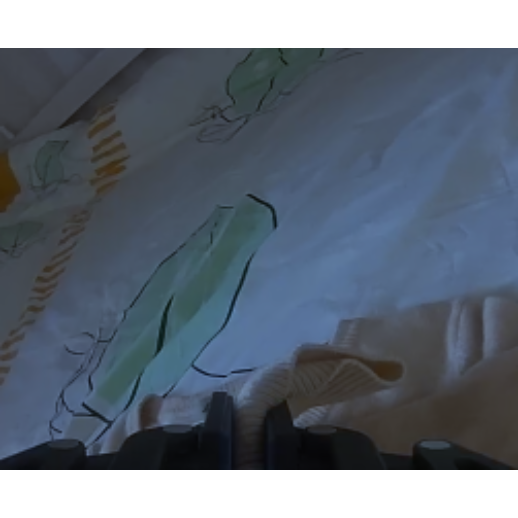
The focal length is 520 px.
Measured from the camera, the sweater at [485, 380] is 18.4 centimetres away.
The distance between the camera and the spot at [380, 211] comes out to 34.2 centimetres.
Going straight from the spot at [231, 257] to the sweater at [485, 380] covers 28.6 centimetres.
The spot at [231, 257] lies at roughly 44.4 centimetres from the camera.
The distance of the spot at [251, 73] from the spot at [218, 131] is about 14.9 centimetres.
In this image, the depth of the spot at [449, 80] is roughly 41.4 centimetres.
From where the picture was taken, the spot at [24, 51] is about 114.1 centimetres away.
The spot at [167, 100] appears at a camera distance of 96.9 centimetres.
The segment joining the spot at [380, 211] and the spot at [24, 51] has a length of 115.0 centimetres.
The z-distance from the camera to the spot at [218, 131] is 79.2 centimetres.
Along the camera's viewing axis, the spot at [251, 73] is 86.1 centimetres out.
